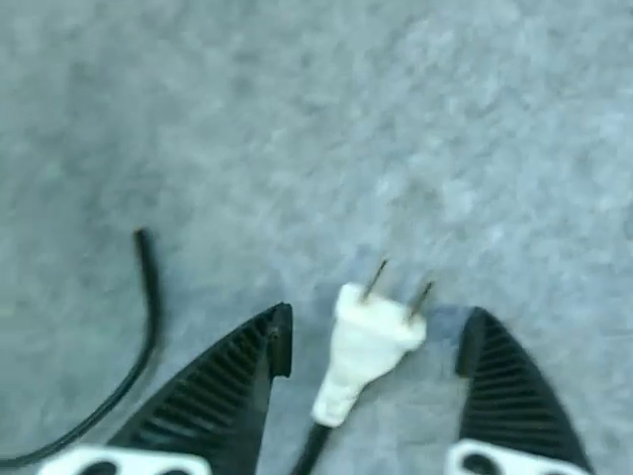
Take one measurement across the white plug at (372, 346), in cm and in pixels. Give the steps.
True size ~ 2.0 cm
Edges: (330, 337), (404, 354)
Apparent size = sqrt((404 - 330)**2 + (354 - 337)**2) = 76 px
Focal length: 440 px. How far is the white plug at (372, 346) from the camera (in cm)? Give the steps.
Distance from the camera = focal length * true size / apparent size = 440 * 2.0 / 76 = 11.6 cm
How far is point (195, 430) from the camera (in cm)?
8.4
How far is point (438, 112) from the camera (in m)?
0.11
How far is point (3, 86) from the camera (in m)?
0.13
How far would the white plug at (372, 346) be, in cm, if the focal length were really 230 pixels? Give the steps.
Distance from the camera = focal length * true size / apparent size = 230 * 2.0 / 76 = 6.1 cm
